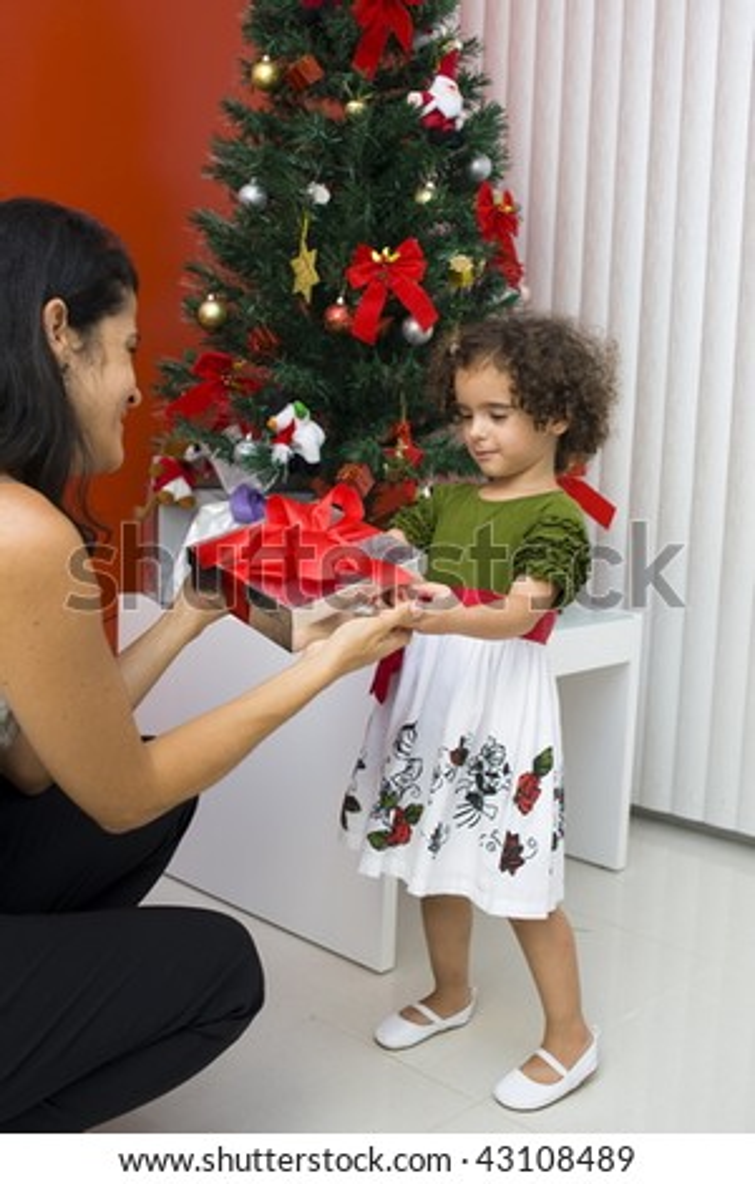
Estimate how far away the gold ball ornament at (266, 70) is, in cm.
210.4
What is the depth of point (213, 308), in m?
2.178
